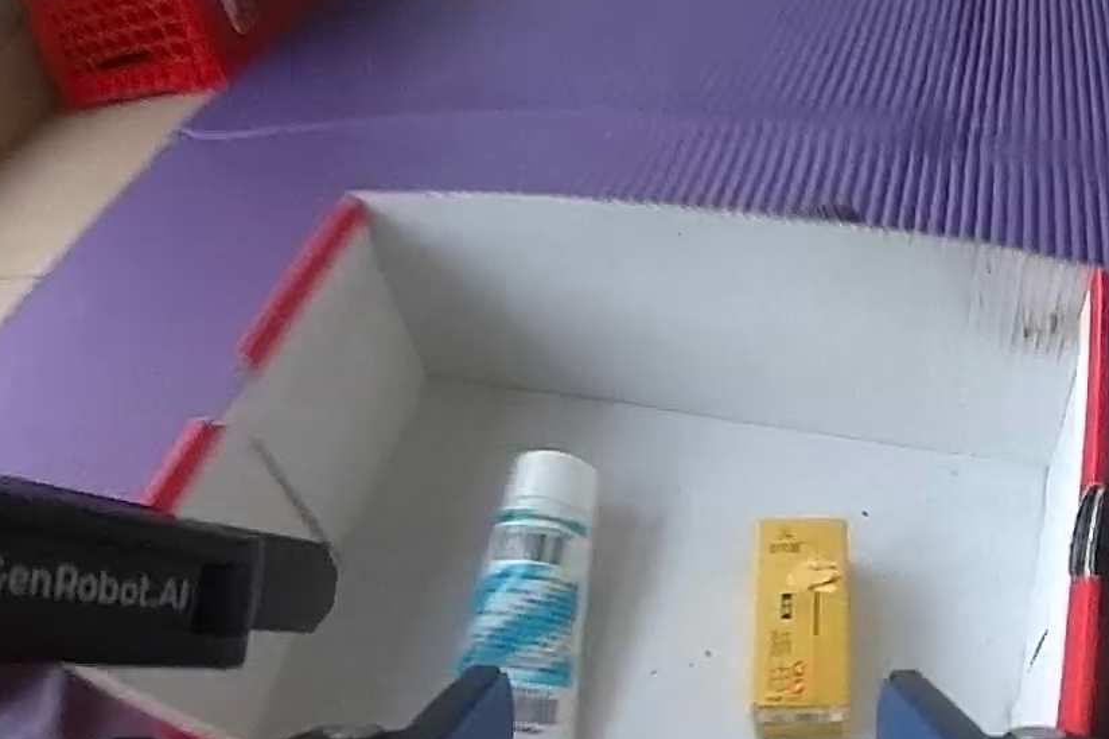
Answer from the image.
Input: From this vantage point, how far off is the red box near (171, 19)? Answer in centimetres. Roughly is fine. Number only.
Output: 74
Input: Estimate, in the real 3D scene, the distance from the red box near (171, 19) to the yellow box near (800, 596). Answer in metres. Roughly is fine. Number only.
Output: 0.78
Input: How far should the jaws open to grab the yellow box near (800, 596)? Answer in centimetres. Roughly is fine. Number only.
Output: 3
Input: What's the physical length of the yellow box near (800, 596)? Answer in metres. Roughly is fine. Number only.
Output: 0.07
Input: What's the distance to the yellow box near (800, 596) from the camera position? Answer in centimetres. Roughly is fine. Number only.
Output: 32
